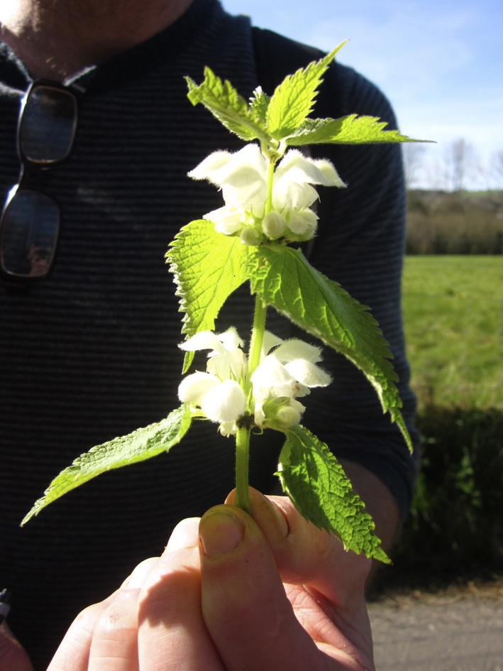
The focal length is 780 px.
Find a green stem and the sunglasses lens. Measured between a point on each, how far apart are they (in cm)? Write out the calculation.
Green stem: pixel (252, 366), depth ≈ 26.6 cm
Sunglasses lens: pixel (47, 124), depth ≈ 50.3 cm
Offset in the image plane ≈ 19.7 cm
Depth offset = 50.3 − 26.6 = 23.7 cm
Distance = √(offset in the image plane² + depth offset²) = √(19.7² + 23.7²) = 30.8 cm
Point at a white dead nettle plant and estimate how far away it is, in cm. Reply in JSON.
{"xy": [275, 282], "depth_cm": 23.8}
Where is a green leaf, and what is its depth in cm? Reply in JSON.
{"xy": [327, 317], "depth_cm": 23.4}
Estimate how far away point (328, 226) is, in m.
0.557
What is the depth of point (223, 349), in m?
0.276
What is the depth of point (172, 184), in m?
0.525
